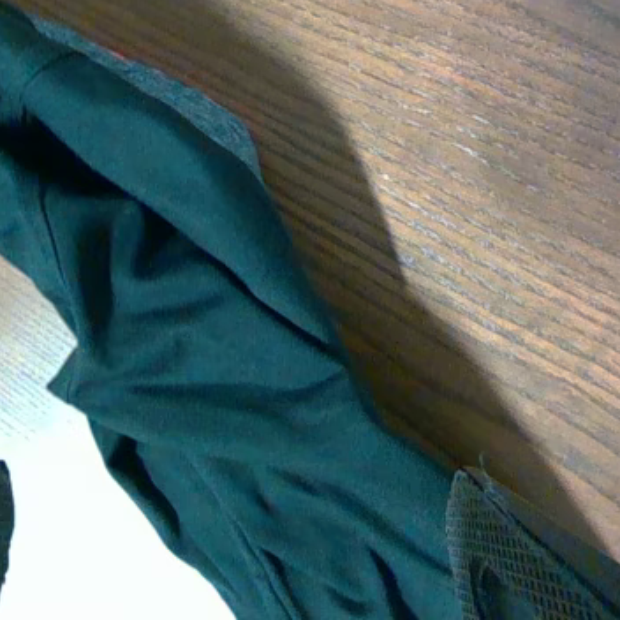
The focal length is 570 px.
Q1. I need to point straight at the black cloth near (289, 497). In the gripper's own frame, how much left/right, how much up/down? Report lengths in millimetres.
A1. It's 24 millimetres to the right and 103 millimetres down.

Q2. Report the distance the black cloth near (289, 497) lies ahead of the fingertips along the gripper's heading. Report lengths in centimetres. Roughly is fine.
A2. I'd say 11 centimetres.

